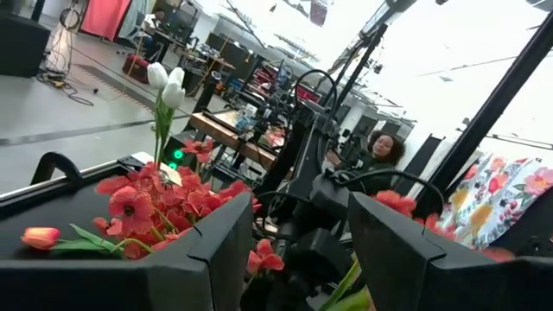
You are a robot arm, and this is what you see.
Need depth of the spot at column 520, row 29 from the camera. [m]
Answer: Approximately 3.0 meters
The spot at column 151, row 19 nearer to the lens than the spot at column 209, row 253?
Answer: No
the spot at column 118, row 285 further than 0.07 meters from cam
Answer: No
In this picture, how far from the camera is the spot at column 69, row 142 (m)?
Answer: Approximately 2.3 meters
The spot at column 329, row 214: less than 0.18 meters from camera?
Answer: No
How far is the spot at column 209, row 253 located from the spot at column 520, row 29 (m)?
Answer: Approximately 4.2 meters
